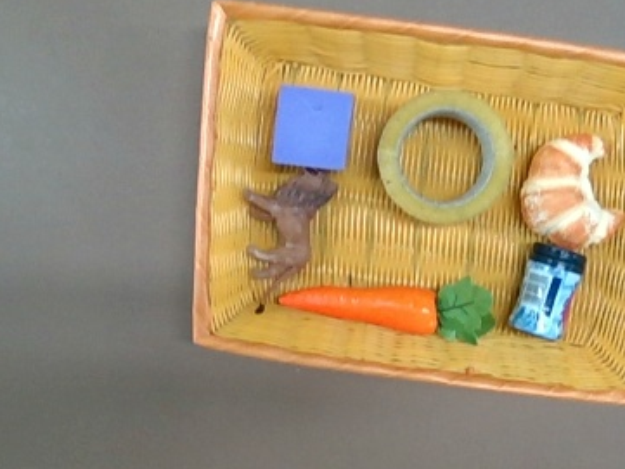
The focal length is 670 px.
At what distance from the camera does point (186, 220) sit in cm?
61.8

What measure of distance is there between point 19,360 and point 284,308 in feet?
0.823

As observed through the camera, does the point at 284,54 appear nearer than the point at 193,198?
Yes

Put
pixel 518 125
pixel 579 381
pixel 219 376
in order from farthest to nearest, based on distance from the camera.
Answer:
pixel 219 376
pixel 518 125
pixel 579 381

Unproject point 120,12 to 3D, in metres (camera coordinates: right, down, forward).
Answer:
(-0.166, -0.193, 0.619)

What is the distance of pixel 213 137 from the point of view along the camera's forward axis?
551 mm

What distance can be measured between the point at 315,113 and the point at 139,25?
0.633 ft

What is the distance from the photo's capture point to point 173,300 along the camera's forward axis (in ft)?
2.036

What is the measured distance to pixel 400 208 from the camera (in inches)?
23.32

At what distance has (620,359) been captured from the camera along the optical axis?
55.5cm

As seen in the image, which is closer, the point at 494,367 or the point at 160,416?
the point at 494,367

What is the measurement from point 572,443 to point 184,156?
43.9cm

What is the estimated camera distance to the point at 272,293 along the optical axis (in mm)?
604

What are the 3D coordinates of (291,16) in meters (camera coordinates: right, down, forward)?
(-0.015, -0.167, 0.530)

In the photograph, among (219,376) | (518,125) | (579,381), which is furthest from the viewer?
(219,376)

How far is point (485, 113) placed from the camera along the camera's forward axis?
1.827 feet

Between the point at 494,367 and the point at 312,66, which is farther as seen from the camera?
the point at 312,66

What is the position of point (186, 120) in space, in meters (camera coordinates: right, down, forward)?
(-0.110, -0.100, 0.616)

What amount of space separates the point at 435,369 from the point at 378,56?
0.263 metres

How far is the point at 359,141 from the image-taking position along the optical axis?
59.6 cm

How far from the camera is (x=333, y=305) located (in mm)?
587

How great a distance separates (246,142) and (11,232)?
0.767 ft

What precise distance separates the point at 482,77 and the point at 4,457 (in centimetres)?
55.4
